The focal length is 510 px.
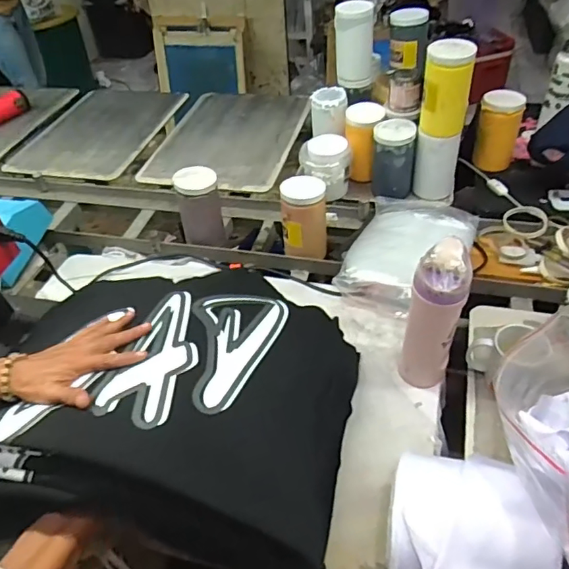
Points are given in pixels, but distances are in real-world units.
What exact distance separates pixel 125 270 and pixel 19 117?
3.233 feet

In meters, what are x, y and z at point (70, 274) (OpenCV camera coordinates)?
(-0.491, -0.023, 1.157)

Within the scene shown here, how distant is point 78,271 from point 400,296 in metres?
0.729

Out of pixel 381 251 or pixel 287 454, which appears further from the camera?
pixel 381 251

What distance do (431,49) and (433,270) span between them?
22.49 inches

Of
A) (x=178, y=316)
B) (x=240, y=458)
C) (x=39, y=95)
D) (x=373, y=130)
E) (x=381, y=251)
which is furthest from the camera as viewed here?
(x=39, y=95)

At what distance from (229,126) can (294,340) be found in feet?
3.314

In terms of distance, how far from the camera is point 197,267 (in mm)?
1169

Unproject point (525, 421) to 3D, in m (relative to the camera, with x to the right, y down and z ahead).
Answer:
(0.281, 0.160, 0.590)

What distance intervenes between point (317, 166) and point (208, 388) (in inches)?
27.06

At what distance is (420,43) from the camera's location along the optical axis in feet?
4.051

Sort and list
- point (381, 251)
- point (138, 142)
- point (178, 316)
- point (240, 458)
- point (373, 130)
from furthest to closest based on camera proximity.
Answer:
point (138, 142)
point (373, 130)
point (381, 251)
point (178, 316)
point (240, 458)

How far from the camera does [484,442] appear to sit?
0.793 metres

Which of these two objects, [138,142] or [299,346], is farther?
[138,142]

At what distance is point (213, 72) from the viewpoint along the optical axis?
2.608 metres

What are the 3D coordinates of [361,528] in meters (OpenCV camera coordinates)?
(0.114, 0.361, 0.746)

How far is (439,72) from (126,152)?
0.947 m

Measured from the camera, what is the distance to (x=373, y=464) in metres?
0.821

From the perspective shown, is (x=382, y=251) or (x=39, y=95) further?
(x=39, y=95)

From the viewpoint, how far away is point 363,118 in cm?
118.9

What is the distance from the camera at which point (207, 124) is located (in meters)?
1.588

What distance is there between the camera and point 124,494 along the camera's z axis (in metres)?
0.613

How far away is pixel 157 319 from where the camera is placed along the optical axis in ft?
2.397
